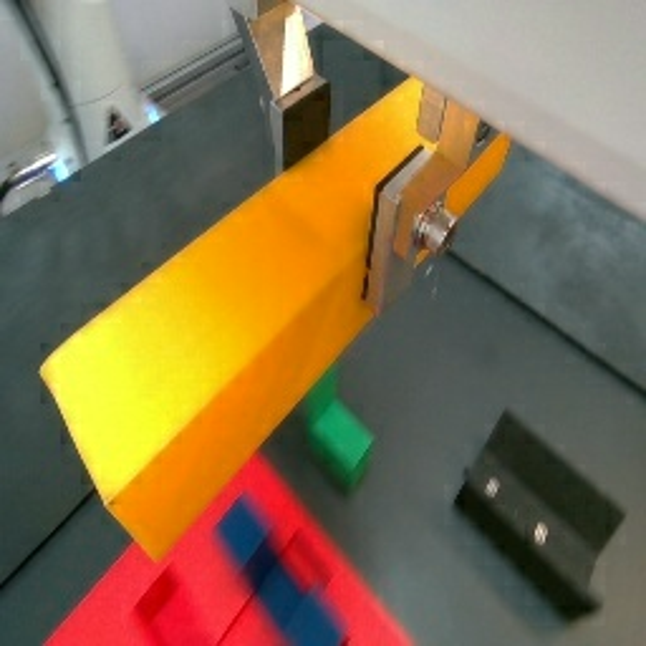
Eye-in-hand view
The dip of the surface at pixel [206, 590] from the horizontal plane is 2 degrees.
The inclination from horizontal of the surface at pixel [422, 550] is 0 degrees.
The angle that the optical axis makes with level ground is 50 degrees.
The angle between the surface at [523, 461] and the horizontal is 52 degrees.
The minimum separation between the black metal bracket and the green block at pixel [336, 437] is 87 millimeters.
